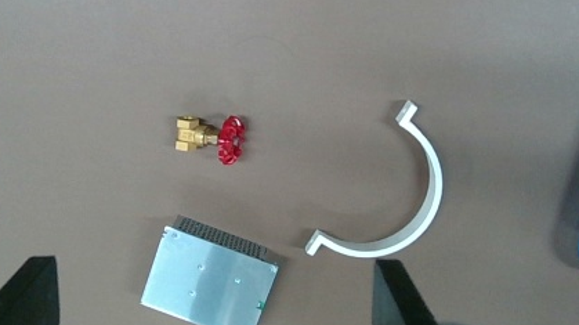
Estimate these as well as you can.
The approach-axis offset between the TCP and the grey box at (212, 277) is 40.2 cm.
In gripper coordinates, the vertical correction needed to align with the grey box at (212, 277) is 18.1 cm down.
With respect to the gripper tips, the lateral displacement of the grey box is 3.0 cm to the left.
